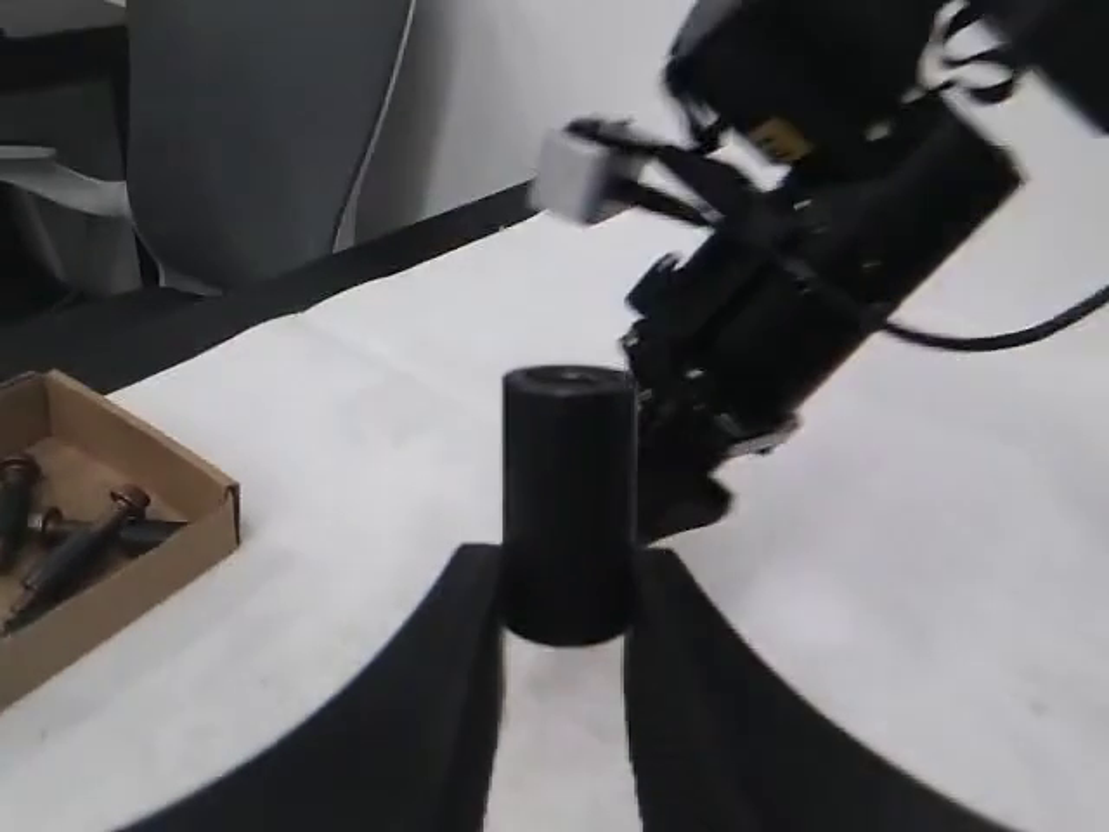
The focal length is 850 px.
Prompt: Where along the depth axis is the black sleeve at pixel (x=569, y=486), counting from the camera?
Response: 11.5 cm.

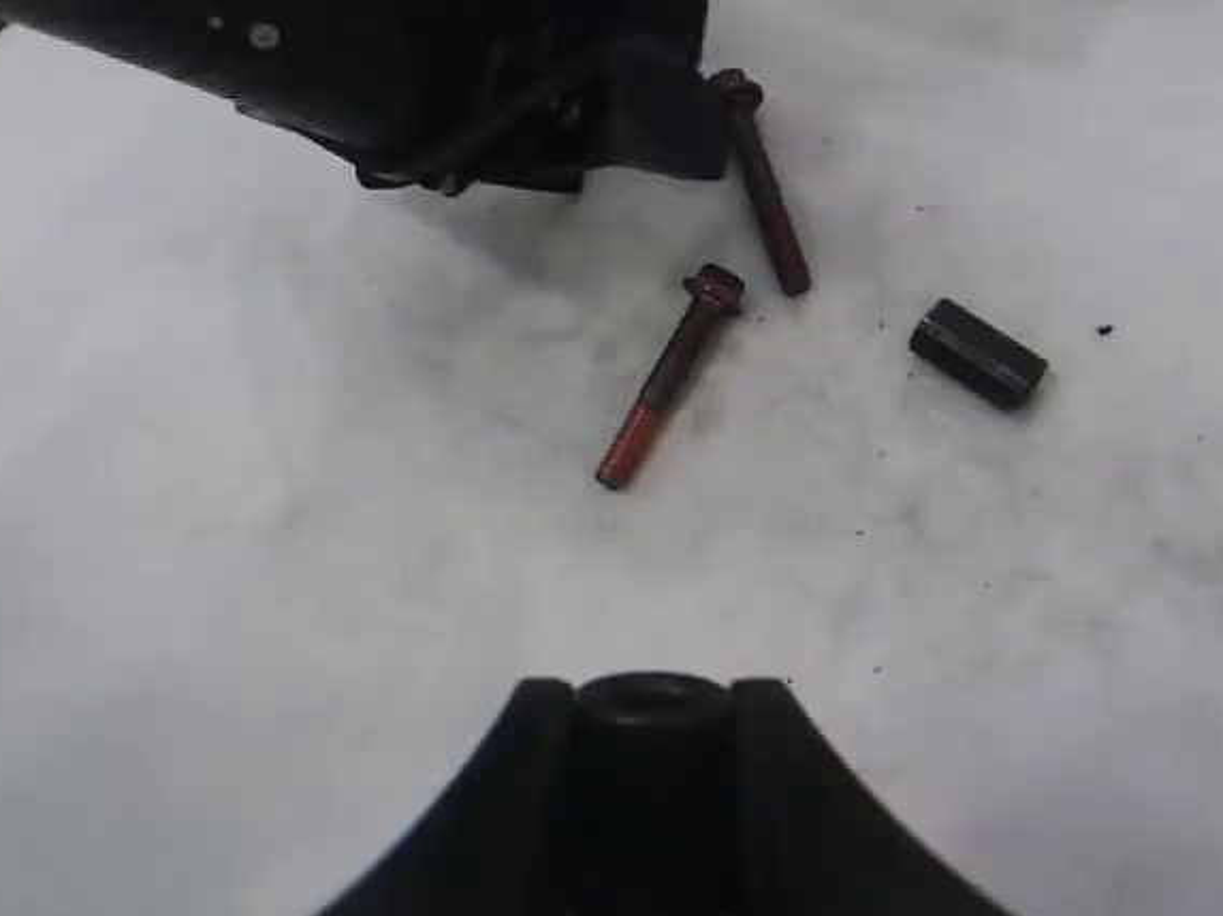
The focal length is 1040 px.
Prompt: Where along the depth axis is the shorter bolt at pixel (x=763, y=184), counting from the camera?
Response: 31.9 cm.

